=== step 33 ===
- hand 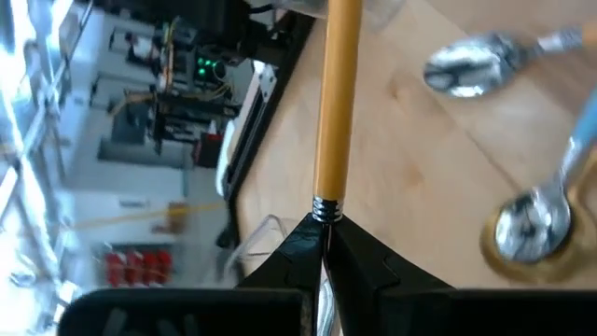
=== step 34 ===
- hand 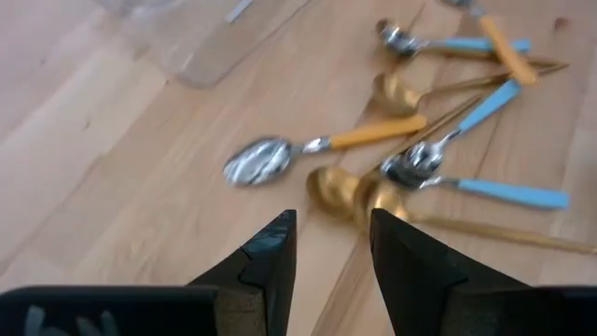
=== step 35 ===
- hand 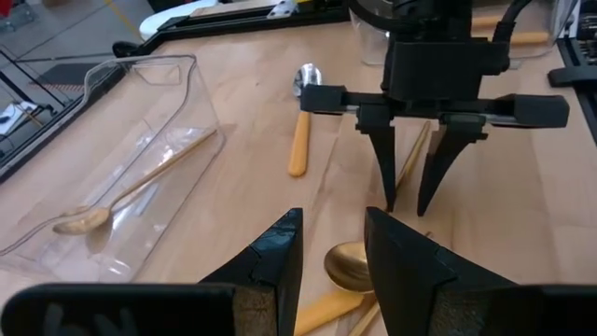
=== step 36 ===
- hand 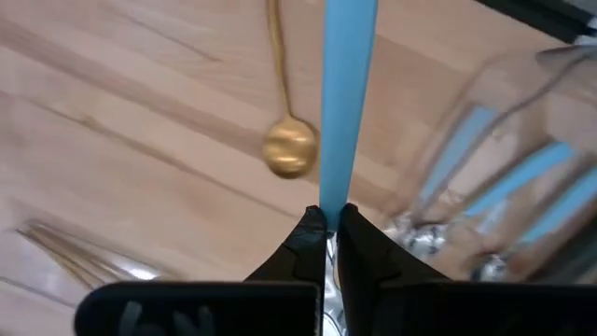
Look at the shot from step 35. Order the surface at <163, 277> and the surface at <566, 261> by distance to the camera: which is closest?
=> The surface at <566, 261>
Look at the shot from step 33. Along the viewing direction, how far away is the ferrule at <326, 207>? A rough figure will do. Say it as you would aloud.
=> Nine centimetres
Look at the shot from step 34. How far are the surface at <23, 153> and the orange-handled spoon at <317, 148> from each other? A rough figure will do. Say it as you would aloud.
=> Twenty-seven centimetres
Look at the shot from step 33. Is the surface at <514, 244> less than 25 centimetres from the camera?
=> Yes
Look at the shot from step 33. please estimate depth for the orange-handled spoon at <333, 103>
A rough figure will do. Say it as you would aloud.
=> Eight centimetres
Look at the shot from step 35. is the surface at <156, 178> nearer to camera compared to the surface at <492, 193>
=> No
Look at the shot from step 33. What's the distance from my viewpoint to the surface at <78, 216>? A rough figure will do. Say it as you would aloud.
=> Four hundred two centimetres
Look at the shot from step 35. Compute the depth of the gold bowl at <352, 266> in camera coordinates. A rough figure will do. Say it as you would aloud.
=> Twenty-three centimetres
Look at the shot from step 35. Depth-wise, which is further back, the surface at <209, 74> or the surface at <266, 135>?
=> The surface at <209, 74>
